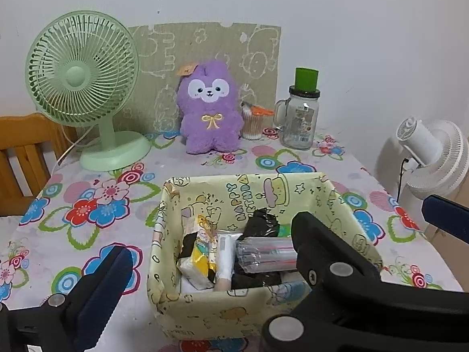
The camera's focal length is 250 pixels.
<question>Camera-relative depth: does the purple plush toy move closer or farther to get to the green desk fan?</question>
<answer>closer</answer>
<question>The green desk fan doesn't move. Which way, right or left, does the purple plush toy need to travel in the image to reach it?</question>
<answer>left</answer>
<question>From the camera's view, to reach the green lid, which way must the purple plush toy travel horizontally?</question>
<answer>right</answer>
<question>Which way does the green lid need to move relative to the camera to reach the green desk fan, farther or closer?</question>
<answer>closer</answer>
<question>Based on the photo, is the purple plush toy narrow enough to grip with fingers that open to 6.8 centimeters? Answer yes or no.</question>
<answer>no</answer>
